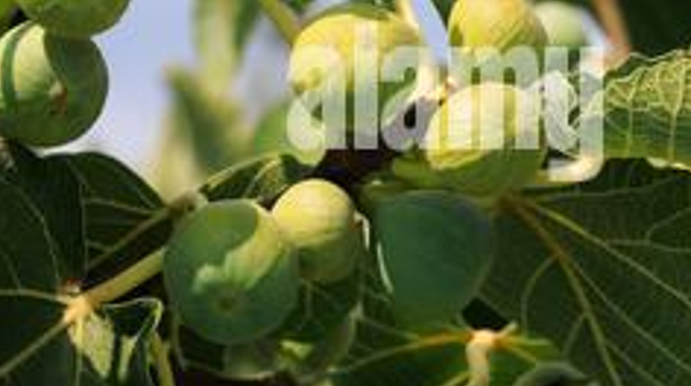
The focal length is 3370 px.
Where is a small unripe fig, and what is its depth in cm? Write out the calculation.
Location: (232, 273)
Opposite edges: (215, 203), (250, 340)
Apparent size = sqrt((250 - 215)^2 + (340 - 203)^2) = 141 px
Real size: about 3.8 cm
Depth = focal length * real size / apparent size = 3370 * 3.8 / 141 = 90.8 cm
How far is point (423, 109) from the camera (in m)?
0.933
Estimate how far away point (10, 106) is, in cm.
93.1
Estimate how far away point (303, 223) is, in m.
0.925
